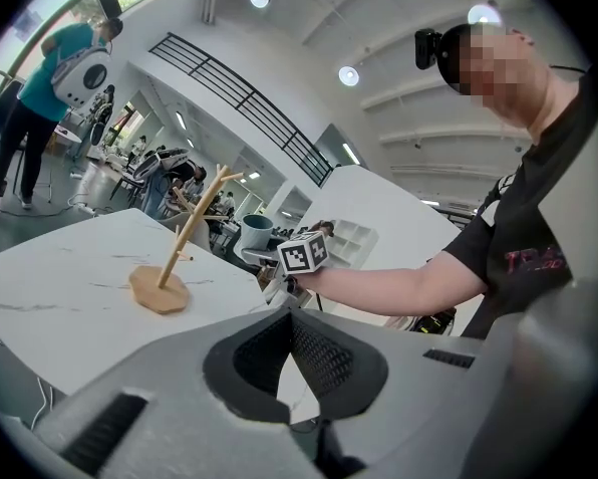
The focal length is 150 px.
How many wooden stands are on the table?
There is one wooden stand on the table.
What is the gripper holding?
Nothing, it's empty
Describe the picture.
A gripper points over a white table with a wooden peg stand, while a person in a black T-shirt reaches out with a patterned marker cube and a grey-blue cup near their hand, and other people are in the large room behind.
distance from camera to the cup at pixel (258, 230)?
Along the camera's viewing axis, the cup at pixel (258, 230) is 1.1 ft out.
